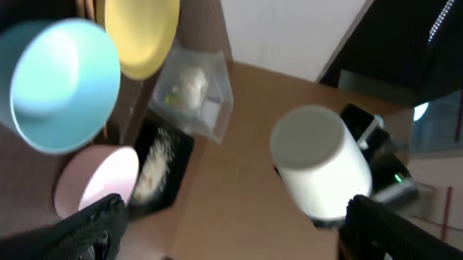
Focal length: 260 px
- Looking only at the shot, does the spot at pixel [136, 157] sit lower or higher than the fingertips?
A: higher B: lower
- A: higher
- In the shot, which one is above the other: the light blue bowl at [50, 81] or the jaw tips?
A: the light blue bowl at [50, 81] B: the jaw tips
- A: the light blue bowl at [50, 81]
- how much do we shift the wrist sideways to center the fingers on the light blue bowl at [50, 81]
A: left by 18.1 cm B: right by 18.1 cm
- A: left by 18.1 cm
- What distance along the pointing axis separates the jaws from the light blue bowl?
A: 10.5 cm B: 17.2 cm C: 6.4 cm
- B: 17.2 cm
